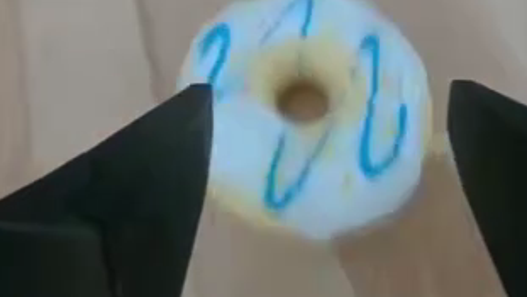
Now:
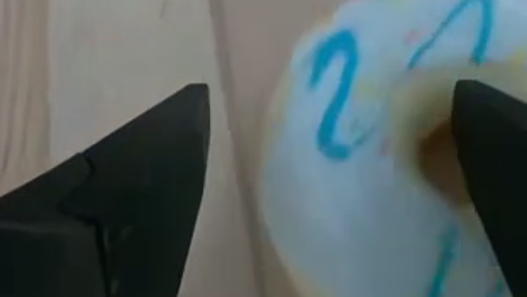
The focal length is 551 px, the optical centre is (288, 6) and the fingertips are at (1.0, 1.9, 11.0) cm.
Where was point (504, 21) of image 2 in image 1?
[319, 10]
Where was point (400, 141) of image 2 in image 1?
[260, 90]
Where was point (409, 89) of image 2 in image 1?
[262, 56]
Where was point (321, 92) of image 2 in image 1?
[206, 63]
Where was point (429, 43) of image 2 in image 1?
[274, 27]
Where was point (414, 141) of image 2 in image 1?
[270, 89]
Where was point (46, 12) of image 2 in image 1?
[22, 39]
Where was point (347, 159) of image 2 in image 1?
[224, 101]
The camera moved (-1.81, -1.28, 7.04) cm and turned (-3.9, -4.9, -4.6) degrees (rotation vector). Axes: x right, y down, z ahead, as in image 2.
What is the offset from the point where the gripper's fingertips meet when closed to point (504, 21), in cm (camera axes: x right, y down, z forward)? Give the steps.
Same point in image 1: (319, 10)
Lens distortion: small
Corrected for the turn = (319, 10) rotated by (3.9, 4.9, 4.6) degrees = (368, -23)
Disparity in x = 368 - 504 = -136 px
Pixels from centre = 368 - 288 = 80 px
Depth = (focal length * move right - pixels from centre * move ahead) / disparity = (551 * (-1.81) - 80 * 7.04) / (-136) = (-997.31 - 563.2) / (-136) = -1560.51 / (-136) = 11.5 cm
Right of the camera = (x - centre x) * depth / focal length = (504 - 288) * 11.5 / 551 = 4.5 cm
Down from the camera = (y - centre y) * depth / focal length = (21 - 6) * 11.5 / 551 = 0.3 cm
Offset = (right, down, depth) - fingertips = (4.5, 0.3, 11.5) - (1.0, 1.9, 11.0) = (3.5, -1.6, 0.5) cm
Between the fingers? maybe
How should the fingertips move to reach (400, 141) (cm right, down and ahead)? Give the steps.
Same point in image 1: (260, 90)
Lens distortion: small
Corrected for the turn = (260, 90) rotated by (3.9, 4.9, 4.6) degrees = (302, 51)
Disparity in x = 302 - 400 = -98 px
Pixels from centre = 302 - 288 = 14 px
Depth = (focal length * move right - pixels from centre * move ahead) / disparity = (551 * (-1.81) - 14 * 7.04) / (-98) = (-997.31 - 98.56) / (-98) = -1095.87 / (-98) = 11.2 cm
Right of the camera = (x - centre x) * depth / focal length = (400 - 288) * 11.2 / 551 = 2.3 cm
Down from the camera = (y - centre y) * depth / focal length = (141 - 6) * 11.2 / 551 = 2.7 cm
Offset = (right, down, depth) - fingertips = (2.3, 2.7, 11.2) - (1.0, 1.9, 11.0) = (1.3, 0.8, 0.2) cm
Between the fingers? yes
